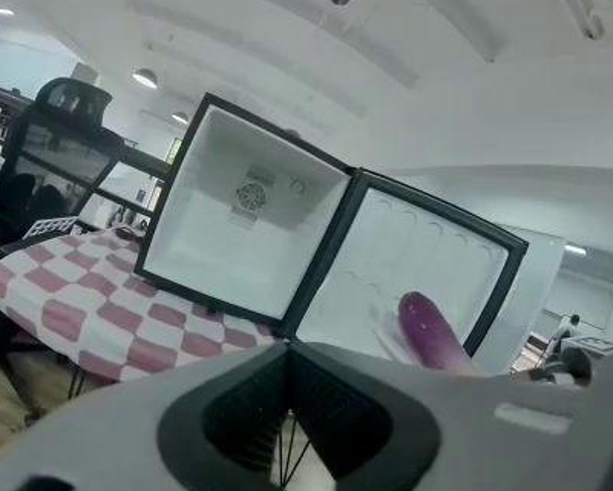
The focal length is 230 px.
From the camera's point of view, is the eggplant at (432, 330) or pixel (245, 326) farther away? Pixel (245, 326).
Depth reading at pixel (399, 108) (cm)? 331.6 centimeters.
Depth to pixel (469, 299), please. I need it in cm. 45.4 centimeters.
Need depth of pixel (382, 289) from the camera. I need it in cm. 51.8 centimeters.
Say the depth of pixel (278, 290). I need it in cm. 70.3 centimeters.
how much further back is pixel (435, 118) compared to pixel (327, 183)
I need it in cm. 196.7 centimeters.
